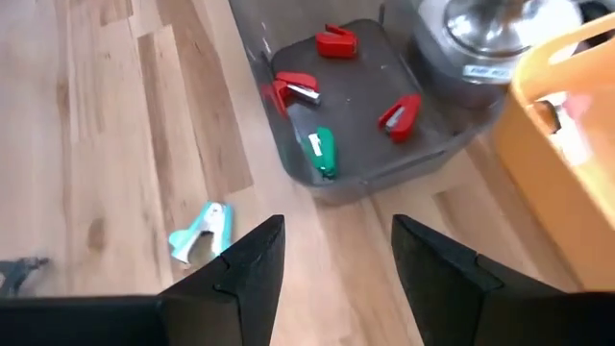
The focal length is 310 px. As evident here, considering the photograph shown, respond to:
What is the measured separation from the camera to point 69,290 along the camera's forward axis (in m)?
0.268

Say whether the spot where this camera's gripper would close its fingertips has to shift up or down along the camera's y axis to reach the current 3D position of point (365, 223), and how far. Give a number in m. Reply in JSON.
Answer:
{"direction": "down", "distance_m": 0.021}

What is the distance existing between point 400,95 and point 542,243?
0.162 meters

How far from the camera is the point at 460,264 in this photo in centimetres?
6.9

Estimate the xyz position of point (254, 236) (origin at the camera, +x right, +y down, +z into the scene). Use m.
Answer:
(-0.016, 0.017, 0.086)

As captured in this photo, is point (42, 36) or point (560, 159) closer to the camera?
point (560, 159)

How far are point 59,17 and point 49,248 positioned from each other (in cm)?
30.2

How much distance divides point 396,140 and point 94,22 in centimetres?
39.6

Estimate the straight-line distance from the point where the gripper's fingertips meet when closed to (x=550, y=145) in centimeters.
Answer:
14.0

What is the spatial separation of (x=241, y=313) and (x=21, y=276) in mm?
310

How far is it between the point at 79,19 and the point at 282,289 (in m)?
0.420

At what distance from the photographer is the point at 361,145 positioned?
0.273 meters

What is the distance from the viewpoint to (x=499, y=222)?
0.771ft

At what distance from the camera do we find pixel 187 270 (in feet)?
0.849

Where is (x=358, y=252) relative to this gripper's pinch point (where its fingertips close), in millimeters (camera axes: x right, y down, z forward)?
(25, 43, 135)

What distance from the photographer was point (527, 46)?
0.775 feet

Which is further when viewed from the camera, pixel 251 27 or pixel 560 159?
pixel 251 27

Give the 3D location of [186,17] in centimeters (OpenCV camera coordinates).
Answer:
(-14.9, -18.3, 36.1)

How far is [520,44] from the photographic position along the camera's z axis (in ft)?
0.775

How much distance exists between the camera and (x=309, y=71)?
1.007 ft

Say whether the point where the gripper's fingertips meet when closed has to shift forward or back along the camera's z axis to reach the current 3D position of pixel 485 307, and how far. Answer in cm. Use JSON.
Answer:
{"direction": "back", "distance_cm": 5.2}

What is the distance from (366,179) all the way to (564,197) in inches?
4.55

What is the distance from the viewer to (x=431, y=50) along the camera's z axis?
25.4 centimetres

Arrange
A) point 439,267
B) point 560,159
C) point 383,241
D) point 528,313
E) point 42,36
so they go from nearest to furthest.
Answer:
point 528,313 < point 439,267 < point 560,159 < point 383,241 < point 42,36

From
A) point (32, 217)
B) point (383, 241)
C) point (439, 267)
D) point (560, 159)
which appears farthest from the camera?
point (32, 217)

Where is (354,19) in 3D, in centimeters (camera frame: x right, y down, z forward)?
(4.2, -15.9, 31.9)

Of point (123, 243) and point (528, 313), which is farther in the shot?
point (123, 243)
